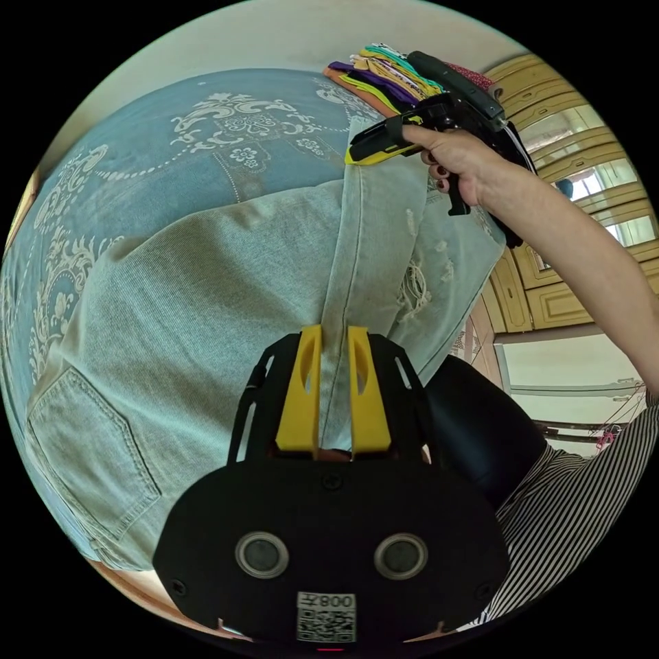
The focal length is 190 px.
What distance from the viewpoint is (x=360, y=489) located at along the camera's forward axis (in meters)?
0.045

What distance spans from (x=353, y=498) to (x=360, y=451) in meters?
0.020

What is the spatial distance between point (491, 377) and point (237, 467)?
2.093 metres

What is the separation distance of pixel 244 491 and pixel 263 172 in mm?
326

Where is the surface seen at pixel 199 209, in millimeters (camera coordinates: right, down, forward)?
(-163, -157, 173)

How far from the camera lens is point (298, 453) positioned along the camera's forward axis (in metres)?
0.061

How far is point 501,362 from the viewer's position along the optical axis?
142.8 cm

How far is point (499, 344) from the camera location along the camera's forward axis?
1.375 m

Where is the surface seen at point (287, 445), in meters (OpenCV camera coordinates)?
(-0.016, 0.039, 0.062)

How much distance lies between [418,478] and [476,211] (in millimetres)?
749

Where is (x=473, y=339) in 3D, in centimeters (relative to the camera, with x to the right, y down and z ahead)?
(111.8, 2.4, 127.3)

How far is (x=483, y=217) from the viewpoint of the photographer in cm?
45.8

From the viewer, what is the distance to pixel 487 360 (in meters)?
1.376

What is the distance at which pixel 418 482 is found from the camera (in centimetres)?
4.5

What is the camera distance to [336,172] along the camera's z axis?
9.64 inches

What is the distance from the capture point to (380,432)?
0.216 ft

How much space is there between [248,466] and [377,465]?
40 mm

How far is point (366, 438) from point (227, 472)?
0.050 metres
